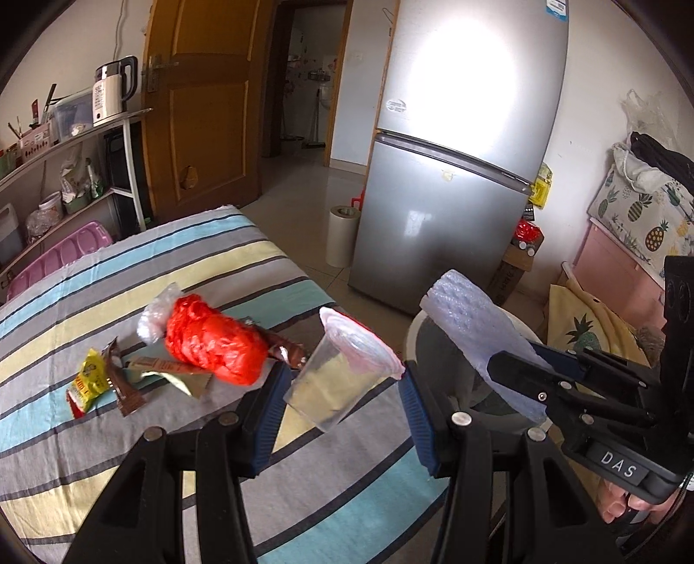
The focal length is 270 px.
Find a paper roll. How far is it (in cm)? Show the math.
Pixel: (343, 237)
Edges: (334, 267), (346, 205)
Span in pixels = √((346 − 334)² + (267 − 205)²) = 63 px
Real span ≈ 27.7 cm
Depth = focal length × real span ÷ span in pixels = 270 × 27.7 ÷ 63 = 118.7 cm
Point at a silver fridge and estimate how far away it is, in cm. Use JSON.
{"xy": [456, 174], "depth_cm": 62.7}
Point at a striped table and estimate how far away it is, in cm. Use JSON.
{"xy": [130, 269], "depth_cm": 27.8}
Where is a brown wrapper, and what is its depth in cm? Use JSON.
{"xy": [126, 393], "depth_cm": 15.3}
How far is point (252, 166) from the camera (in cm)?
145.6
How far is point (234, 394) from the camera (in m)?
0.190
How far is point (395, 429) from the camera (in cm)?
18.5
